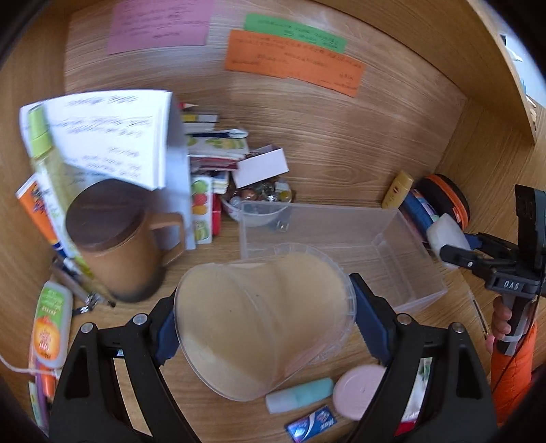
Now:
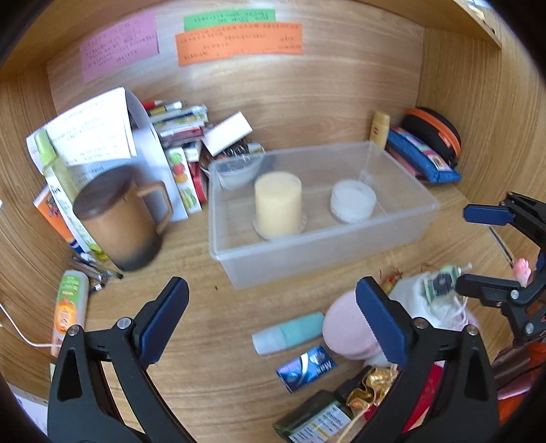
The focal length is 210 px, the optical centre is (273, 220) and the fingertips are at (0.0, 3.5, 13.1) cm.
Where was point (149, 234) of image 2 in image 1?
[154, 269]
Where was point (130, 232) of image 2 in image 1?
[134, 270]
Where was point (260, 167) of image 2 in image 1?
[283, 211]
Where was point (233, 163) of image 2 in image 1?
[260, 206]
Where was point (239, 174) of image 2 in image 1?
[262, 216]
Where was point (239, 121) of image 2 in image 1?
[276, 158]
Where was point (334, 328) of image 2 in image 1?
[347, 396]
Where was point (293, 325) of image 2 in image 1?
[305, 389]
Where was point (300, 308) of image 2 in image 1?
[313, 374]
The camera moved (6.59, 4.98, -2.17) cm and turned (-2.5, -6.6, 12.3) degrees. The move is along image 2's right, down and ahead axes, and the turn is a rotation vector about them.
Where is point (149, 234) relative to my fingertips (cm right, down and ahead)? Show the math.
Match in image 1: (154, 269)
Lens distortion: too large to triangulate
Estimated depth ≈ 23.3 cm
Right of the camera ≈ -15.6 cm
Down from the camera ≈ 1.8 cm
From the fingertips = (right, down, depth) - fingertips = (-15.6, 1.8, 23.3) - (0.0, 3.5, 13.1) = (-15.6, -1.7, 10.2) cm
Between the fingers? no
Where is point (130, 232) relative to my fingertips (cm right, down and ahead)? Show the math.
Match in image 1: (134, 270)
Lens distortion: too large to triangulate
Estimated depth ≈ 20.1 cm
Right of the camera ≈ -16.4 cm
Down from the camera ≈ 1.4 cm
From the fingertips = (right, down, depth) - fingertips = (-16.4, 1.4, 20.1) - (0.0, 3.5, 13.1) = (-16.4, -2.1, 7.0) cm
Between the fingers? no
